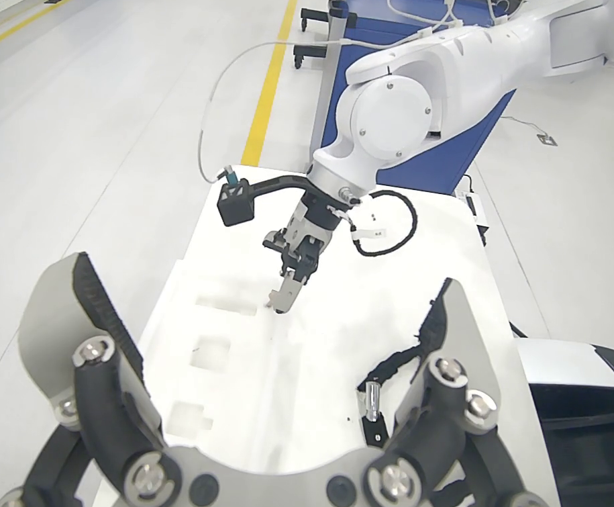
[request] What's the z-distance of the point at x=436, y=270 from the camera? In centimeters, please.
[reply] Somewhere near 65.0 cm.
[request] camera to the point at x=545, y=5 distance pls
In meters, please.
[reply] Somewhere near 0.332 m.
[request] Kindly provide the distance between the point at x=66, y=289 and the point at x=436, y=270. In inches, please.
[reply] Estimated: 25.6 in.
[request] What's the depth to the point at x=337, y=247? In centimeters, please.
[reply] Its depth is about 65.2 cm.
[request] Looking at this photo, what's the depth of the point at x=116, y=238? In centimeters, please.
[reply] I'd estimate 131.0 cm.
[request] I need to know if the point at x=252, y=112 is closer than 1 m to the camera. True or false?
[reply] False.
